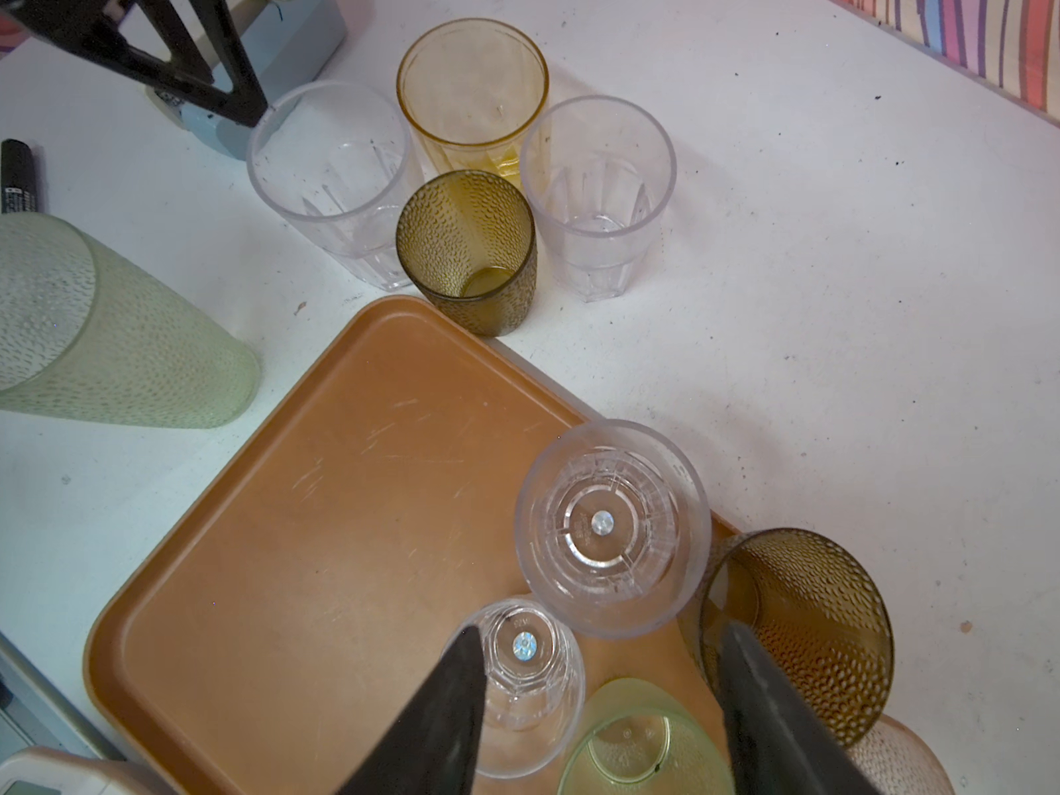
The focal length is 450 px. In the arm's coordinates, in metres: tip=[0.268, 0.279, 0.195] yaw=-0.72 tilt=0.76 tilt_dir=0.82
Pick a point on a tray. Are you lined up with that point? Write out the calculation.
Tray: at (265, 644)
Spot straight below the gripper: (583, 579)
Gap right in the image ≈ -0.180 m
Gap up in the image ≈ -0.030 m
Image right, in the arm's axes = (cos(yaw), sin(yaw)) = (cos(-0.72), sin(-0.72)) = (0.752, -0.659)
Image up, in the arm's axes = (-sin(yaw), cos(yaw)) = (0.659, 0.752)
Move = gap right × image right + gap up × image up = -0.180 × (0.752, -0.659) + (-0.030) × (0.659, 0.752) = (-0.155, 0.096) m
Target = tip + move = (0.268, 0.279) + (-0.155, 0.096) = (0.113, 0.375) m
Distance to move = √((-0.155)² + 0.096²) = 0.182 m
Lined up (within 0.02 m)? 0.182 ≥ 0.02, so no
